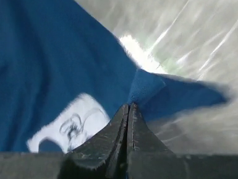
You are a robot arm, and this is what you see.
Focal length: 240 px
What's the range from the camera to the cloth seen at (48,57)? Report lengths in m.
Close to 0.536 meters.
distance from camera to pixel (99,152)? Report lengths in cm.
Estimated at 7.9 centimeters.
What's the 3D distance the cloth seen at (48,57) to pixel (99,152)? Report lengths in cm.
I'd say 48.8 centimeters.
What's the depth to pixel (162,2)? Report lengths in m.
The camera is 0.475 meters from pixel (162,2).
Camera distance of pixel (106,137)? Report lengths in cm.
The camera is 9.5 centimeters from pixel (106,137).
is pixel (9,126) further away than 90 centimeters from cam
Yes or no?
no
